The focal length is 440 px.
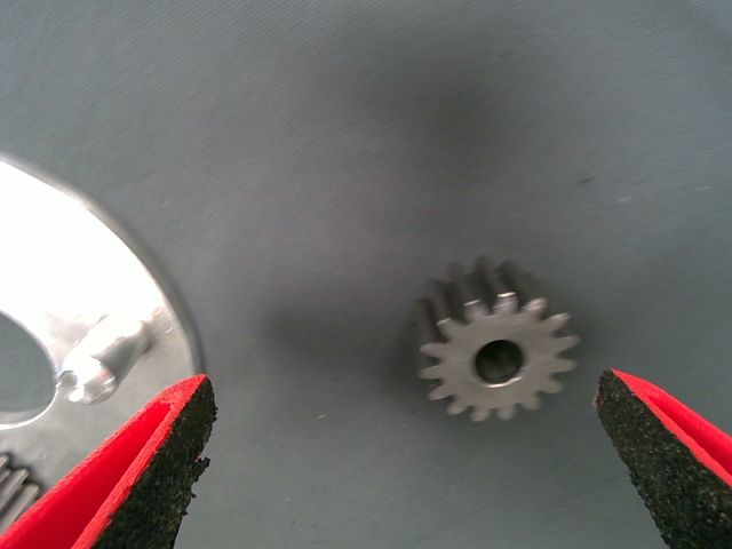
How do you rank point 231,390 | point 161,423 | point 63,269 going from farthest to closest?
point 231,390, point 63,269, point 161,423

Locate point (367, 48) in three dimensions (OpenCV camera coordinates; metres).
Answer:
(0.000, -0.056, 0.105)

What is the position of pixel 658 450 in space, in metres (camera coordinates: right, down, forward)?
(0.053, 0.030, 0.079)

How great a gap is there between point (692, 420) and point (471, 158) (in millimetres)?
76

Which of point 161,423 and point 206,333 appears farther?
point 206,333

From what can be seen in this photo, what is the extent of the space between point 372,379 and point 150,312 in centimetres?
7.2

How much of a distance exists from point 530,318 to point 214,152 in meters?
0.09

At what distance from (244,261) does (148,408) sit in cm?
5.6

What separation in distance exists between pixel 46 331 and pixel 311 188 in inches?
3.63

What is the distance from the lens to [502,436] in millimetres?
159

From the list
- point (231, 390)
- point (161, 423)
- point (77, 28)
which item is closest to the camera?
point (161, 423)

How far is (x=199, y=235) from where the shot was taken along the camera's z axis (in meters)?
0.12

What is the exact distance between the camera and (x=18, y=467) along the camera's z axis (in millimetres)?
153

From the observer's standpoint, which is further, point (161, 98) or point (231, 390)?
point (231, 390)

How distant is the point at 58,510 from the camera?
6.2cm

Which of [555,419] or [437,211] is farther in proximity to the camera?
[555,419]

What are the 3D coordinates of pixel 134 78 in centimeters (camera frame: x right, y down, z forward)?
(-5.8, -5.0, 10.7)

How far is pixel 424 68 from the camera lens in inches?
4.21

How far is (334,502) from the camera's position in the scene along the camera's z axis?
0.17m

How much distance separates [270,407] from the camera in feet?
0.50

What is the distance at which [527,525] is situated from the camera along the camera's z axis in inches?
7.16

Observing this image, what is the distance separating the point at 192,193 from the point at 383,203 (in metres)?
0.05

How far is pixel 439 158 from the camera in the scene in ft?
0.38
